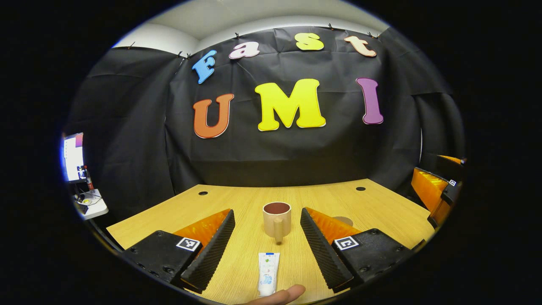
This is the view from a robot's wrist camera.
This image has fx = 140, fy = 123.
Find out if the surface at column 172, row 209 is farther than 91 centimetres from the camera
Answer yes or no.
no
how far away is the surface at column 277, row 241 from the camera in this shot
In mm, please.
280
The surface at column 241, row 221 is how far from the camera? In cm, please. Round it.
38
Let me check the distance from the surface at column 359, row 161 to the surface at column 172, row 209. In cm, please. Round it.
94
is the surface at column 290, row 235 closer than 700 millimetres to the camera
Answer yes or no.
yes
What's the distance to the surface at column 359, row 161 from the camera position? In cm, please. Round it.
61
